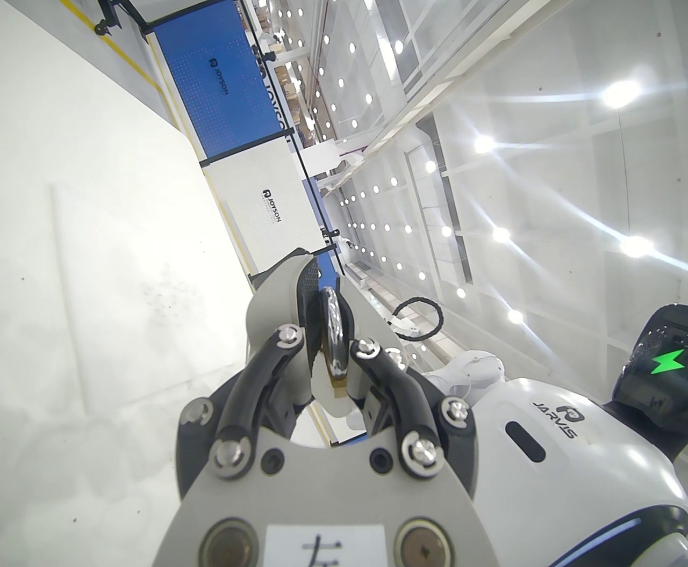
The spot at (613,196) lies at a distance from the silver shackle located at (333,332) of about 434 cm.
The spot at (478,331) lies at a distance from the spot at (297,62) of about 895 cm.
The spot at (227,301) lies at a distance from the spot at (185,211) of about 20 cm.
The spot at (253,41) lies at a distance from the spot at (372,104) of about 469 cm.
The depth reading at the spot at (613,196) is 276 cm.
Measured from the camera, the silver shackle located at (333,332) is 12 cm away.
